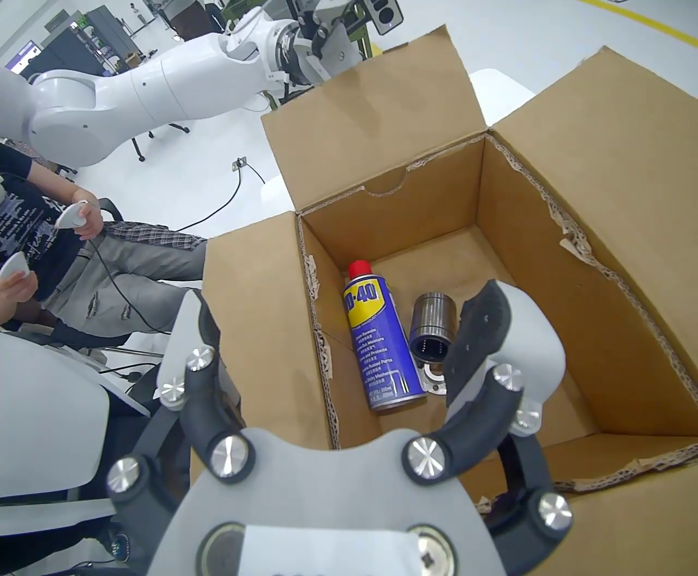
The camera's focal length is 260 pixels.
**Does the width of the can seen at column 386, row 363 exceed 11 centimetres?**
nope

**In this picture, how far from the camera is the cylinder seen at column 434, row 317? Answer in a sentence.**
From the lens, the cylinder seen at column 434, row 317 is about 29.9 centimetres away.

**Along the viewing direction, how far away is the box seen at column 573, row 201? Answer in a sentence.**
In this image, the depth of the box seen at column 573, row 201 is roughly 19.6 centimetres.

